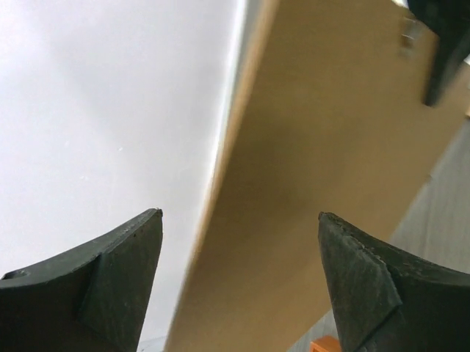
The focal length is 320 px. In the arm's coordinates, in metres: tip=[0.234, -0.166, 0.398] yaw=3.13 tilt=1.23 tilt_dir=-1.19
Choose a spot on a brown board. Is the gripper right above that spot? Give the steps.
Brown board: pixel (336, 138)
Going straight down, the gripper lands at: (459, 230)
Offset right in the picture ~ 0.036 m (measured parallel to the ground, though from here the point appears left of the landing spot)
Offset up in the picture ~ 0.036 m
Picture right, in the arm's axes = (cos(yaw), sin(yaw)) = (cos(3.13), sin(3.13)) = (-1.000, 0.012)
Picture up, in the arm's axes = (-sin(yaw), cos(yaw)) = (-0.012, -1.000)
Move = offset right * picture right + offset up * picture up = 0.036 * (-1.000, 0.012) + 0.036 * (-0.012, -1.000) = (-0.036, -0.036) m
Target = tip + move = (0.234, -0.166) + (-0.036, -0.036) = (0.198, -0.202) m
Length of the move = sqrt((-0.036)**2 + (-0.036)**2) = 0.051 m
Lined up (within 0.02 m)? 0.051 >= 0.02, so no
